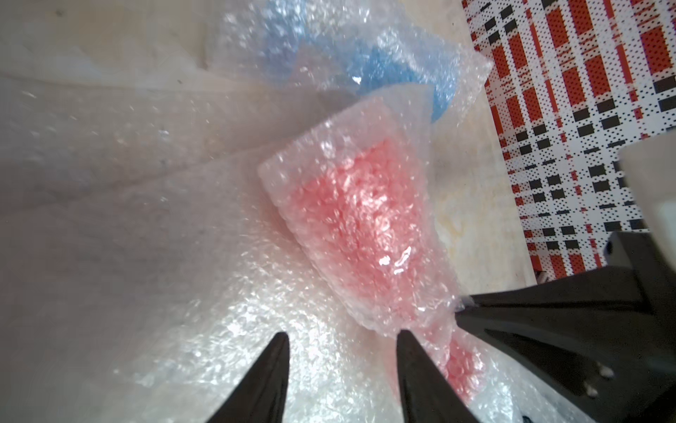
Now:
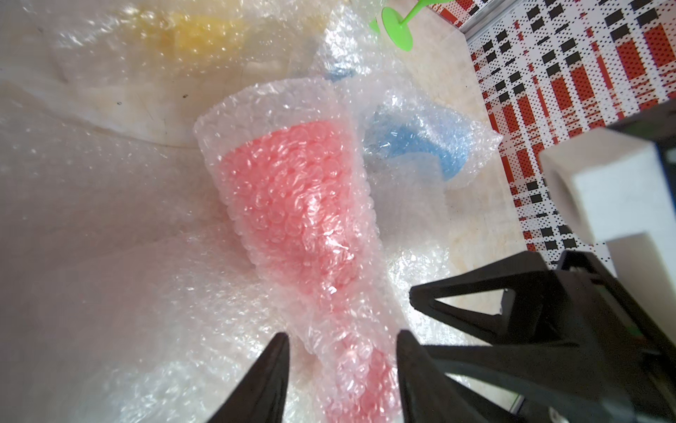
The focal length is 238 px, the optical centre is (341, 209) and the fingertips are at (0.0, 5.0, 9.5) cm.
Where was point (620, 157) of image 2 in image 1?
out of view
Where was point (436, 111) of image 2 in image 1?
[415, 28]
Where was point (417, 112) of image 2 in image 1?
[390, 24]
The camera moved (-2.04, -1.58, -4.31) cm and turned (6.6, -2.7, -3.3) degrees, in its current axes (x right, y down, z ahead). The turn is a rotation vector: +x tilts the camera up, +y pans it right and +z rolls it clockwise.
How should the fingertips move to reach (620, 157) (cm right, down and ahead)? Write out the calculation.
In image 1: out of view, so can't triangulate
Depth: about 7.8 cm
Right of the camera = (x - centre x) * depth / focal length = (620 - 341) * 7.8 / 238 = 9.1 cm
Down from the camera = (y - centre y) * depth / focal length = (157 - 209) * 7.8 / 238 = -1.7 cm
Offset = (right, down, depth) - fingertips = (9.1, -1.7, 7.8) - (0.0, 5.0, 9.5) = (9.1, -6.7, -1.7) cm
Between the fingers? no
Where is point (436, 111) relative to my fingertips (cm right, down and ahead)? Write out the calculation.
In image 1: (415, 28)
Lens distortion: small
With the camera's turn undone = (415, 28) rotated by (-6.6, 2.7, 3.3) degrees = (430, 70)
Shift in y = 70 - 111 = -41 px
Pixels from centre = 70 - 209 = -139 px
Depth = (focal length * move down - pixels from centre * move ahead) / shift = (238 * (-1.58) - (-139) * (-4.31)) / (-41) = (-376.04 - 599.09) / (-41) = -975.13 / (-41) = 23.8 cm
Right of the camera: about 9.5 cm
Down from the camera: about -9.2 cm
Offset = (right, down, depth) - fingertips = (9.5, -9.2, 23.8) - (0.0, 5.0, 9.5) = (9.5, -14.2, 14.3) cm
Between the fingers? no
